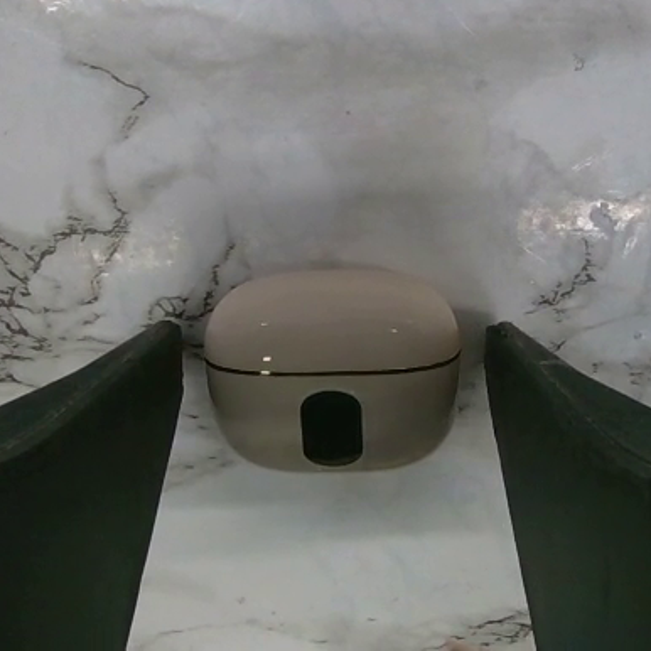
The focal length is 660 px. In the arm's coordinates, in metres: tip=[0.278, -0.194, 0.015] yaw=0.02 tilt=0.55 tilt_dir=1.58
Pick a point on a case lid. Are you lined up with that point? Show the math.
Case lid: pixel (333, 321)
Going straight down, the gripper lands at: (333, 337)
Gap right in the image ≈ 0.001 m
Gap up in the image ≈ 0.012 m
Image right, in the arm's axes = (cos(yaw), sin(yaw)) = (cos(0.02), sin(0.02)) = (1.000, 0.020)
Image up, in the arm's axes = (-sin(yaw), cos(yaw)) = (-0.020, 1.000)
Move = gap right * image right + gap up * image up = 0.001 * (1.000, 0.020) + 0.012 * (-0.020, 1.000) = (0.001, 0.012) m
New position = tip + move = (0.278, -0.194) + (0.001, 0.012) = (0.279, -0.182) m
Length of the move = sqrt(0.001^2 + 0.012^2) = 0.012 m
Lined up (within 0.02 m)? 0.012 < 0.02, so yes
